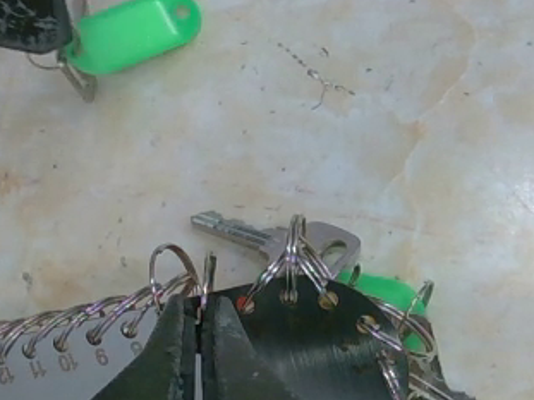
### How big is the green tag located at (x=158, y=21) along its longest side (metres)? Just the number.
0.048

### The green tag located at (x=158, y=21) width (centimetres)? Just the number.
1.9

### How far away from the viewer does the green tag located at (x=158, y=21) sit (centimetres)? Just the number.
21.6

